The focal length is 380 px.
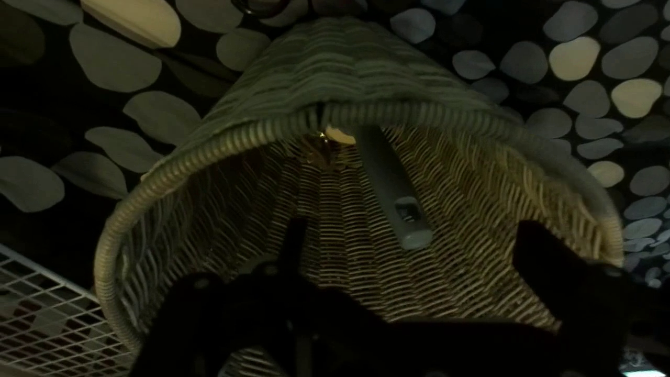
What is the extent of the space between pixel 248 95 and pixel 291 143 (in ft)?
0.938

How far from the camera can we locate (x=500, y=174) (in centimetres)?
29.1

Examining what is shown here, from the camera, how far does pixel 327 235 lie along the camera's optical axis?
1.384 ft

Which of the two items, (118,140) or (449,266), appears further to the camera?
(118,140)

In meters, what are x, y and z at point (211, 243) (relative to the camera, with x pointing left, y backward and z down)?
(0.102, -0.312, 0.044)

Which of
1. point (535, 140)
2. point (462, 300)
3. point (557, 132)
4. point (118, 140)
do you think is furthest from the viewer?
point (118, 140)

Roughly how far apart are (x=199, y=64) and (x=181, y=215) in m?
0.198

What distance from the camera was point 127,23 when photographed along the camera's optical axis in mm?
363

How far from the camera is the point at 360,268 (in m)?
0.394

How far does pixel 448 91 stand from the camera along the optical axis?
0.553 feet

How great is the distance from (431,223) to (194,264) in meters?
0.220

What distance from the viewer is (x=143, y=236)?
204 millimetres

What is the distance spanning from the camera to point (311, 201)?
0.447m

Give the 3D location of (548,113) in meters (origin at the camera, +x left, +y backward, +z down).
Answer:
(-0.221, -0.403, -0.080)

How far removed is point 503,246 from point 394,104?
0.665 ft

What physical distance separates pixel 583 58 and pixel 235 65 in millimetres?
334

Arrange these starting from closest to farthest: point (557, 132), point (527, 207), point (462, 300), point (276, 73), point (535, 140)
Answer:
point (535, 140), point (276, 73), point (527, 207), point (462, 300), point (557, 132)

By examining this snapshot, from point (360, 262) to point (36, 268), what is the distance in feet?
1.081

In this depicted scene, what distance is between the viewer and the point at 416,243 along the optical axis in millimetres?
239

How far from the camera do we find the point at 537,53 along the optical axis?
35.8 cm

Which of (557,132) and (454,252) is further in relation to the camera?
(557,132)

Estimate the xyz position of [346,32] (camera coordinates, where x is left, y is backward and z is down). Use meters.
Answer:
(-0.007, -0.273, -0.112)

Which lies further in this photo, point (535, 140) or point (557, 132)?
point (557, 132)
